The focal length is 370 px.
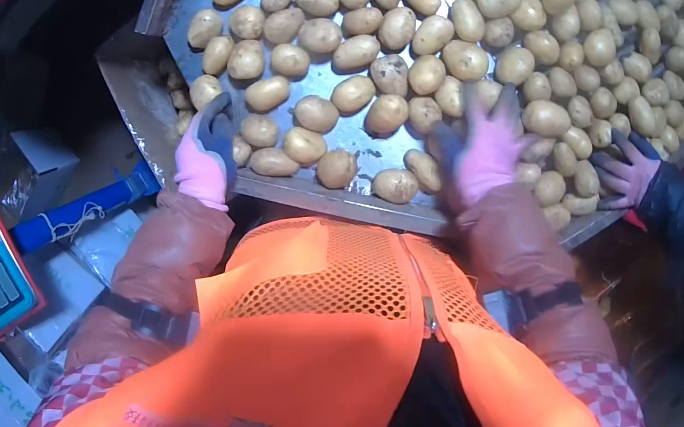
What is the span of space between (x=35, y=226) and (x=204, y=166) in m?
0.489

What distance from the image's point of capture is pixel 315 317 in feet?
0.793

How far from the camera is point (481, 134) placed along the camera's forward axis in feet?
1.410

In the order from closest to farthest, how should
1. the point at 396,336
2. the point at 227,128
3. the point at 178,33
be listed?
the point at 396,336, the point at 227,128, the point at 178,33

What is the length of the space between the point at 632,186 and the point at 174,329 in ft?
2.216

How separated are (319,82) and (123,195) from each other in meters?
0.712

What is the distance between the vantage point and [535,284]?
34.6 cm

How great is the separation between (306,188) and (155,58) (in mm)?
588

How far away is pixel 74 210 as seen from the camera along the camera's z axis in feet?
2.141

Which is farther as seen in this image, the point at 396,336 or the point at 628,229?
the point at 628,229

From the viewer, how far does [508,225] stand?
14.81 inches

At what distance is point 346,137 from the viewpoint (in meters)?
0.532

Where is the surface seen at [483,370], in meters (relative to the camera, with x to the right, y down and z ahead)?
(0.085, 0.097, 0.193)

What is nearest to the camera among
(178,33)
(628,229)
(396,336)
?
(396,336)

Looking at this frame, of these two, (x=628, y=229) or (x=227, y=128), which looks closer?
(x=227, y=128)

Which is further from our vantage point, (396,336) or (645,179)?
(645,179)

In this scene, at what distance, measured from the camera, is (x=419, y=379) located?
187 mm

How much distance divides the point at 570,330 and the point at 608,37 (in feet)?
1.384

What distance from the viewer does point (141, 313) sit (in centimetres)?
33.4

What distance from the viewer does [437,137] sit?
491 mm

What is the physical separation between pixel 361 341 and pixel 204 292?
21.3cm

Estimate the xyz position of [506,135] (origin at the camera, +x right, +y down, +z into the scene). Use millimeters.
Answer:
(220, -97, 440)

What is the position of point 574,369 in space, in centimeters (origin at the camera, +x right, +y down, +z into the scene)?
(21.1, 15.0, 26.1)
